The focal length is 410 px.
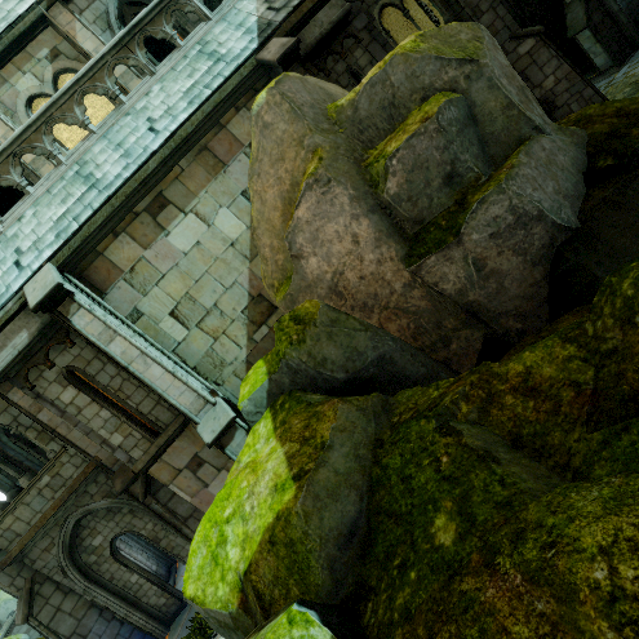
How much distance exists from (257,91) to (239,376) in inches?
262

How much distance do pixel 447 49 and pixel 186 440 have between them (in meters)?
9.51

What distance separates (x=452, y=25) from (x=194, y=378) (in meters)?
8.61

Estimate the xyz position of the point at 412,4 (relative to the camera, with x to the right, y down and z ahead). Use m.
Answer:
(3.15, -10.66, 13.43)

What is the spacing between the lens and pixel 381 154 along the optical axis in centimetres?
666

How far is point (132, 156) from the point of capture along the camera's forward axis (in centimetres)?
878

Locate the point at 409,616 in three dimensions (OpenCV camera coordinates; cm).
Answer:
(58, 188, 271)

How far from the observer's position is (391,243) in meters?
6.73

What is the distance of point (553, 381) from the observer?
344 cm

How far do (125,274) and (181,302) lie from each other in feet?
4.31

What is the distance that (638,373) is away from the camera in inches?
110

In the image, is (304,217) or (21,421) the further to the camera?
(21,421)

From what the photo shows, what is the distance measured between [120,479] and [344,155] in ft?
32.5

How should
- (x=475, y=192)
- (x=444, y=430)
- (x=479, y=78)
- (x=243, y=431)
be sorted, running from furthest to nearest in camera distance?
(x=243, y=431), (x=479, y=78), (x=475, y=192), (x=444, y=430)

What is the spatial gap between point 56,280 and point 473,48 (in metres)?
8.55

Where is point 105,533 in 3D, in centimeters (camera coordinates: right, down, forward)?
(-599, 597, 1192)

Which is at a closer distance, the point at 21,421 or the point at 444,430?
the point at 444,430

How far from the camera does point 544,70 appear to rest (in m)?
12.7

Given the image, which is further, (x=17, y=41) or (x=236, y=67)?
(x=17, y=41)

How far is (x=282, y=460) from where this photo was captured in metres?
4.47

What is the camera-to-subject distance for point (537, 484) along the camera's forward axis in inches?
114

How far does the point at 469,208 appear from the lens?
5.89 meters

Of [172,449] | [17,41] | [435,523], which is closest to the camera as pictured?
[435,523]
